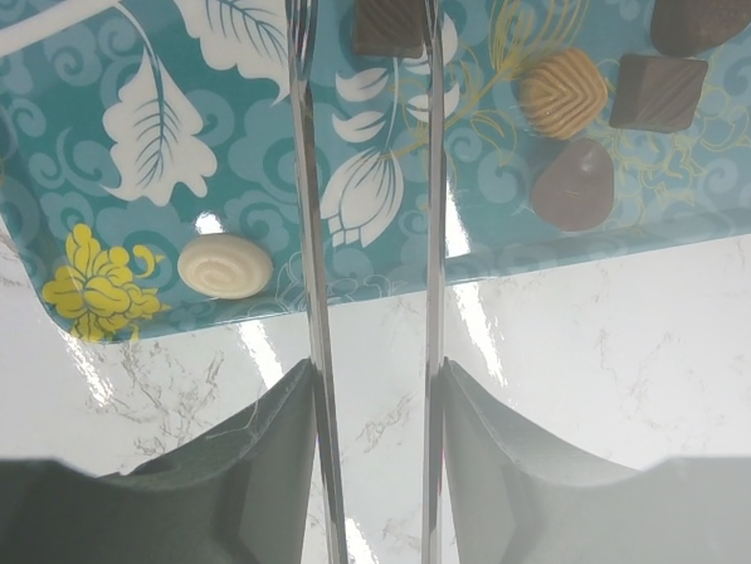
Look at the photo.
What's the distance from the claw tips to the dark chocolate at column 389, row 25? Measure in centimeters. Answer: 12
